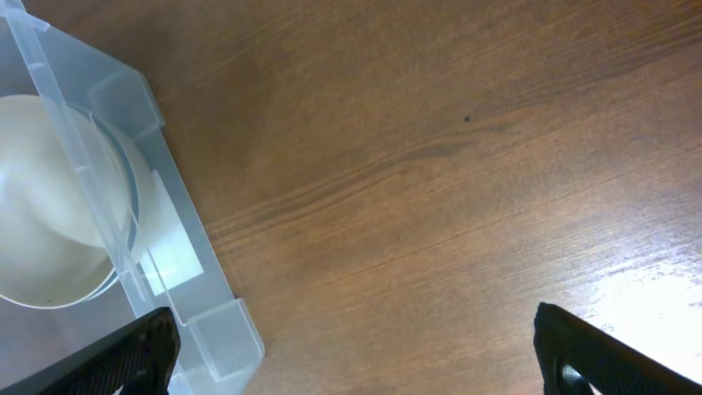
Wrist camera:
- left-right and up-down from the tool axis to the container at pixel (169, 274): left 19.9 cm, then down 17.0 cm
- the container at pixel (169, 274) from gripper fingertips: 35.9 cm
